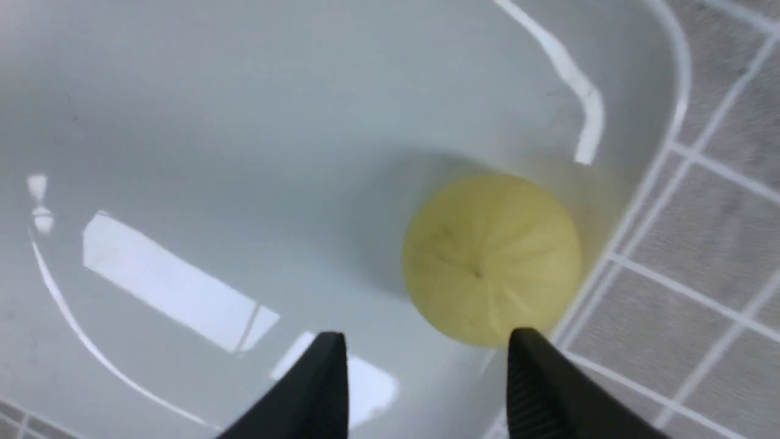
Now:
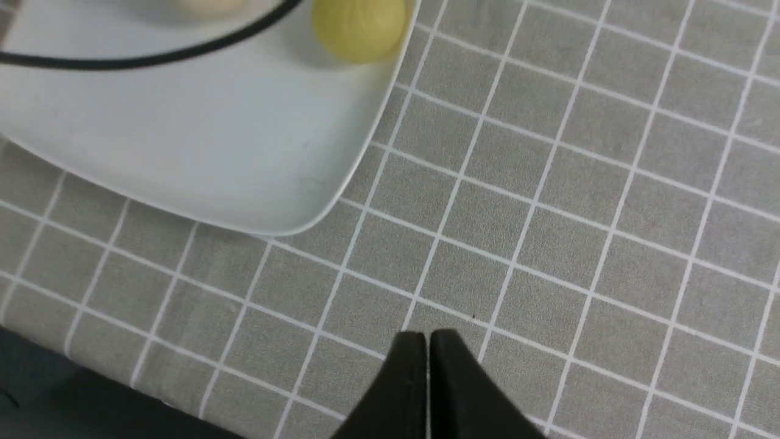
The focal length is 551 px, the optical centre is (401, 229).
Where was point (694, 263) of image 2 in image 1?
out of view
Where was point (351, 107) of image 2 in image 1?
[466, 376]
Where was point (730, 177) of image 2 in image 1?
out of view
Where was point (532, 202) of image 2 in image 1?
out of view
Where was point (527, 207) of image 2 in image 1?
out of view
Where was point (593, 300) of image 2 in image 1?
out of view
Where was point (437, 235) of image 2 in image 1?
out of view
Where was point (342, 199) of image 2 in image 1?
out of view
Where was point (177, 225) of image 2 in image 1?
out of view
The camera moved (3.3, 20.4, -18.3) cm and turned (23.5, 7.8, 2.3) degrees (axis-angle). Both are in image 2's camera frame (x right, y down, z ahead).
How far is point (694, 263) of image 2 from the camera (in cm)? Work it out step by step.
Match in image 1: out of view, so can't triangulate
Estimated depth ≈ 32.7 cm
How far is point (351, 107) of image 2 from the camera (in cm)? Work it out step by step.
Match in image 1: (466, 376)
Lens distortion: small
Corrected for the turn = (466, 376) rotated by (-23.5, -7.8, -2.3) degrees = (408, 662)
Disparity in y = 662 − 107 = 555 px
Pixels from centre = 662 − 229 = 433 px
Depth = (focal length × move down − pixels from centre × move ahead) / disparity = (551 × 20.4 − 433 × (-18.3)) / 555 = (11240.4 − (-7923.9)) / 555 = 19164.3 / 555 = 34.5 cm
